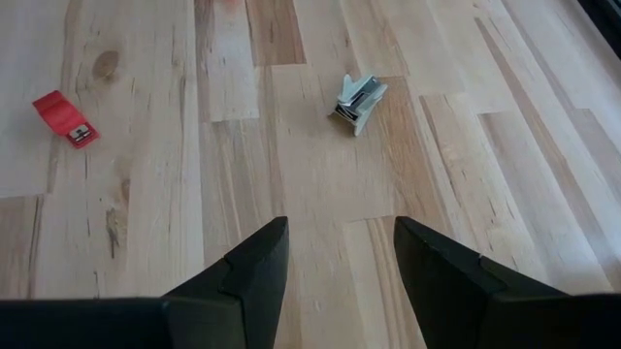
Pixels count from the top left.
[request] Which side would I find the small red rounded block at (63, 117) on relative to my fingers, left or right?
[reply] Left
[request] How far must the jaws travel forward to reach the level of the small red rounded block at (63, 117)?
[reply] 9.5 centimeters
